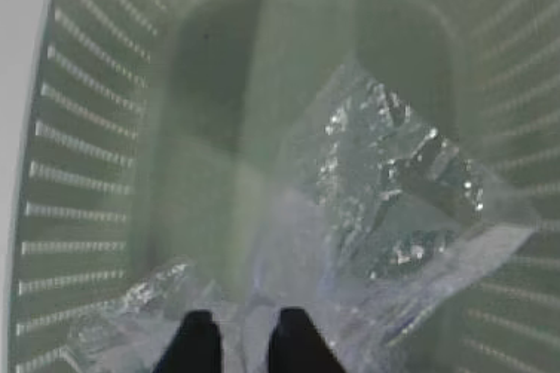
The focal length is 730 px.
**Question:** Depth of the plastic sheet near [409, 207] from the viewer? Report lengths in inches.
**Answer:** 10.8 inches

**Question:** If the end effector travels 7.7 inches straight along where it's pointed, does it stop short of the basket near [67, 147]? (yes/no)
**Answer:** no

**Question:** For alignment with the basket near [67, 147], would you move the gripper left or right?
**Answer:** left

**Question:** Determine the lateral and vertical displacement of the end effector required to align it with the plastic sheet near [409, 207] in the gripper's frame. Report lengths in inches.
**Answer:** 2.6 inches right, 2.0 inches down

